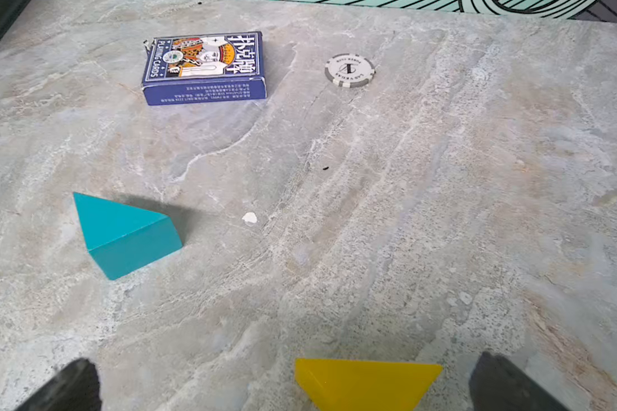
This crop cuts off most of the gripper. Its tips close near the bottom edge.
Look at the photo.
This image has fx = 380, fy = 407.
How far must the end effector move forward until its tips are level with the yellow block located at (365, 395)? 0.038 metres
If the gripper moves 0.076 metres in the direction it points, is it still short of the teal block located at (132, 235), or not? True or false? True
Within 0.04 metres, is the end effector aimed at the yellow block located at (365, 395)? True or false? False
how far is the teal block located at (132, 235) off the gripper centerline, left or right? Left 0.075 metres
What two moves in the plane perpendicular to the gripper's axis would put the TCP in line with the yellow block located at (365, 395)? Right 0.033 metres and down 0.046 metres
